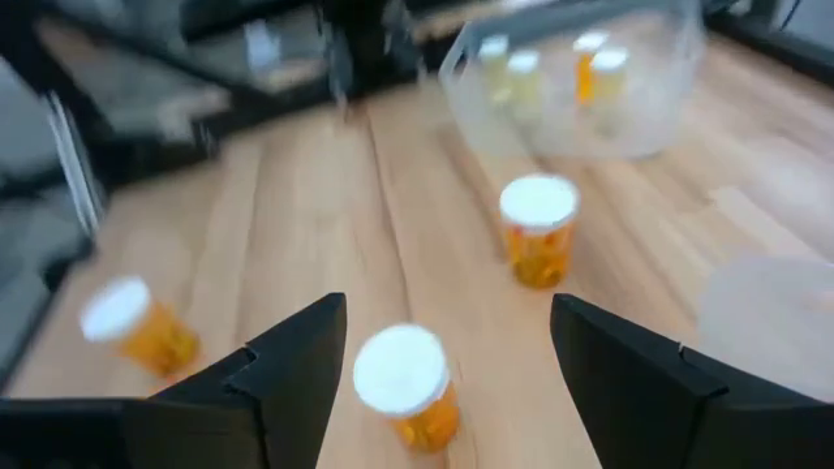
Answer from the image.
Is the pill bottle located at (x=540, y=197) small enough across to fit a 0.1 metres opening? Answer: yes
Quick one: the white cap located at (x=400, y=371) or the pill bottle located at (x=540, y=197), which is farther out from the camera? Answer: the pill bottle
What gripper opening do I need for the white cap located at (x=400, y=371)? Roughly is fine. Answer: 4 centimetres
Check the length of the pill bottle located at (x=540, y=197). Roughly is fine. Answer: 7 centimetres
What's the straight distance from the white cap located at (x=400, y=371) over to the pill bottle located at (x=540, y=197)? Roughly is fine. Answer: 13 centimetres
